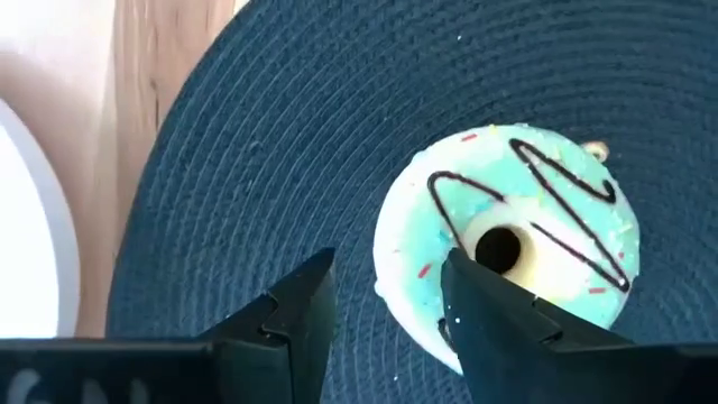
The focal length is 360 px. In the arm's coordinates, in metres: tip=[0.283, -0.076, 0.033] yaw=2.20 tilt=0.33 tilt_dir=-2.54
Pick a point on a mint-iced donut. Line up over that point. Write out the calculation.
Mint-iced donut: pixel (507, 195)
Where the gripper would land: (395, 268)
Gap right in the picture ≈ 0.034 m
Gap up in the picture ≈ 0.022 m
Picture right, in the arm's axes = (cos(yaw), sin(yaw)) = (cos(2.20), sin(2.20)) = (-0.589, 0.808)
Picture up, in the arm's axes = (-sin(yaw), cos(yaw)) = (-0.808, -0.589)
Move = gap right * picture right + gap up * picture up = 0.034 * (-0.589, 0.808) + 0.022 * (-0.808, -0.589) = (-0.038, 0.015) m
Goal = tip + move = (0.283, -0.076) + (-0.038, 0.015) = (0.245, -0.061) m
Distance to move = sqrt((-0.038)^2 + 0.015^2) = 0.041 m
Lined up already (within 0.02 m)? 0.041 >= 0.02, so no
